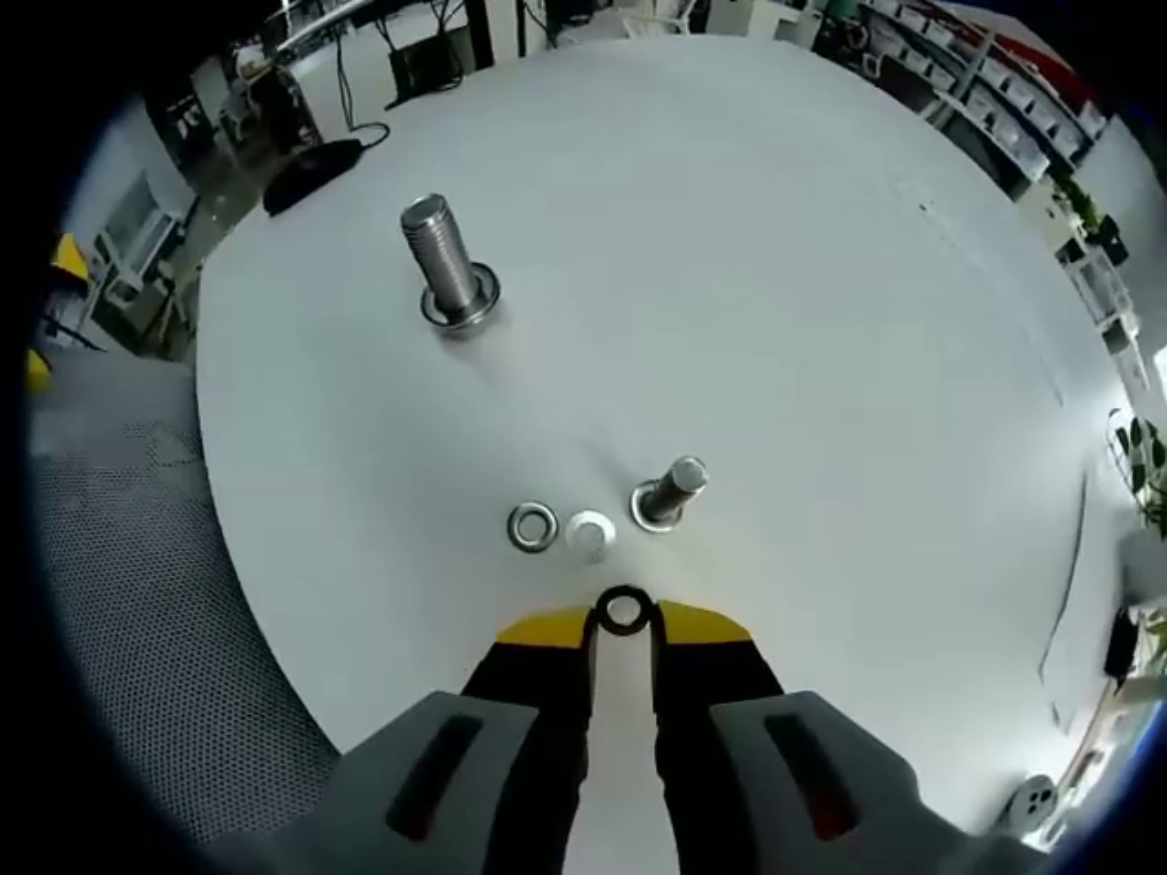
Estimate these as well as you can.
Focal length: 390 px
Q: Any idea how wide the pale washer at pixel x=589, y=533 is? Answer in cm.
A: 1.8 cm
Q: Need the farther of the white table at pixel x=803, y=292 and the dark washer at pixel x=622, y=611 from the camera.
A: the white table
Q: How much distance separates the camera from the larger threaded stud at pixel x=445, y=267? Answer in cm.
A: 13.1 cm
